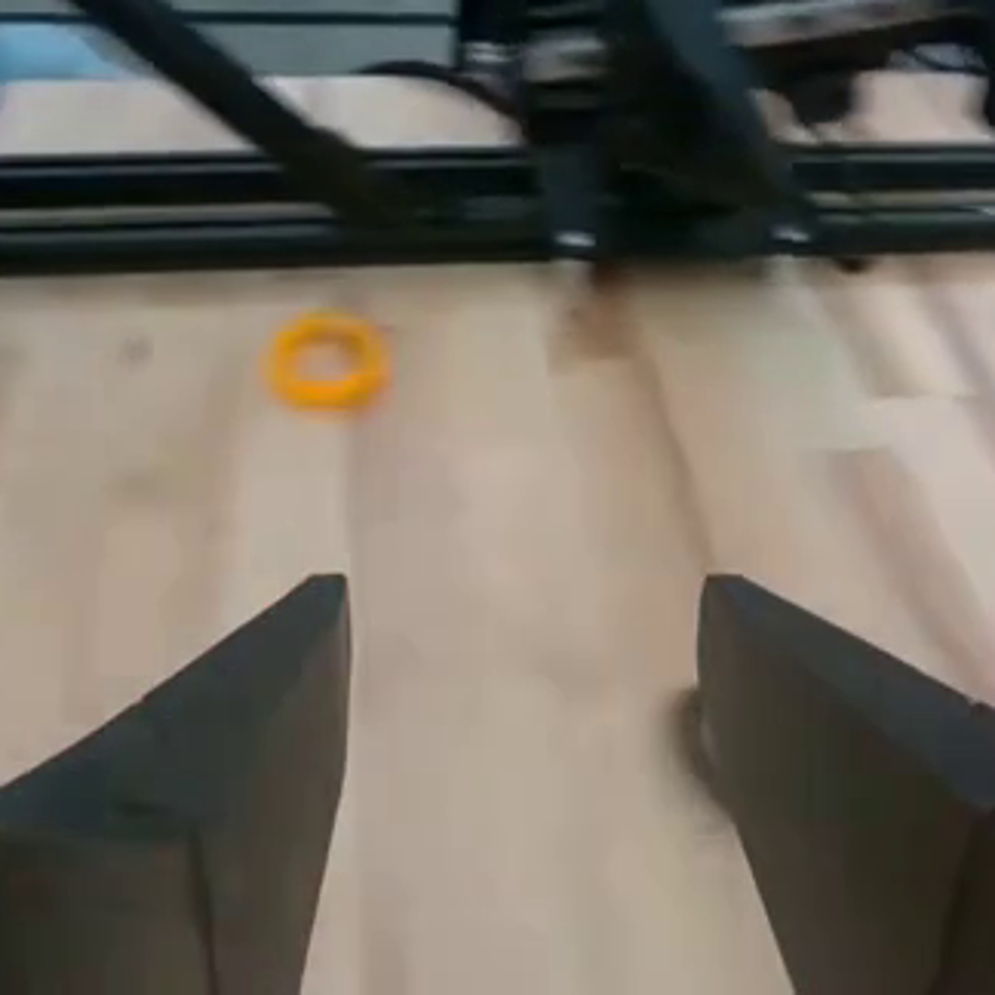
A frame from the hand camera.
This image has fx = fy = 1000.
| the orange keychain depth value | 17.6 inches. |
| the orange keychain lateral position vs fingertips | Left by 2.3 inches. |
